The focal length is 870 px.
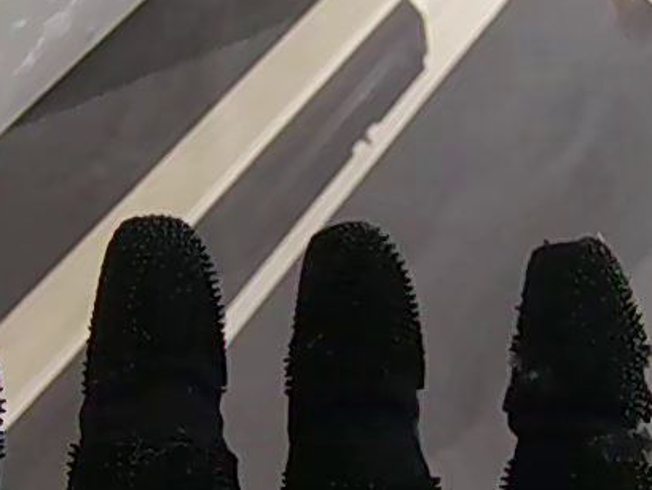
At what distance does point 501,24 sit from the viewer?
680mm

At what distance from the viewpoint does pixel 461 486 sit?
52.9 centimetres

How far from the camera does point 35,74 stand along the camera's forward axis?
1.543ft

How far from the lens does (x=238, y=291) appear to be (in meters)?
0.518

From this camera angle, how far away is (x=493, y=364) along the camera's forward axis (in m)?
0.571

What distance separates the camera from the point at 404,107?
24.17 inches

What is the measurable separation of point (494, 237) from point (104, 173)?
0.875 ft

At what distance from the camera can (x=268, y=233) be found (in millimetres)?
539

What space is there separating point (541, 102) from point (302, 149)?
210mm

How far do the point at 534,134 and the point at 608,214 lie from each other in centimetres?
8.2

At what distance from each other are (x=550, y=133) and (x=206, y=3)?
272 millimetres

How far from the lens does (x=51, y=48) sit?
46.4cm

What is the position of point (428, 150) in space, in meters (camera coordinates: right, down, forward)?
(0.072, -0.065, 0.610)

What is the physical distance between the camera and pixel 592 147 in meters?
0.671

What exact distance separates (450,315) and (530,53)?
237 mm

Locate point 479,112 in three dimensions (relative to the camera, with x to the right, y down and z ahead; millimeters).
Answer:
(113, -97, 640)

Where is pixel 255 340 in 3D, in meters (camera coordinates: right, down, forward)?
(-0.041, 0.057, 0.514)
